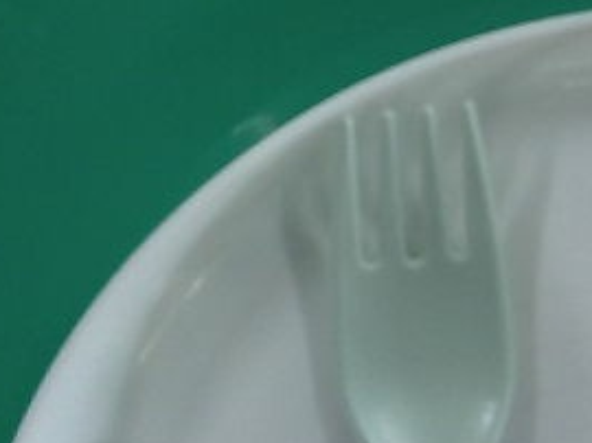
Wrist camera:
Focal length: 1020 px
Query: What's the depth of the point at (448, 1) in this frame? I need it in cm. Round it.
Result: 14 cm
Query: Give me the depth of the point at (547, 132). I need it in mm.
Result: 142 mm
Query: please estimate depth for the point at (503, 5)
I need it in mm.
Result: 142 mm
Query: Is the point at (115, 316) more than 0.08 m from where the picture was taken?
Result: Yep
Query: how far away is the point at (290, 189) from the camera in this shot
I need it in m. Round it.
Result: 0.15 m
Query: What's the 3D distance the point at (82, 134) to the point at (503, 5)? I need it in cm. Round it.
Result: 6 cm
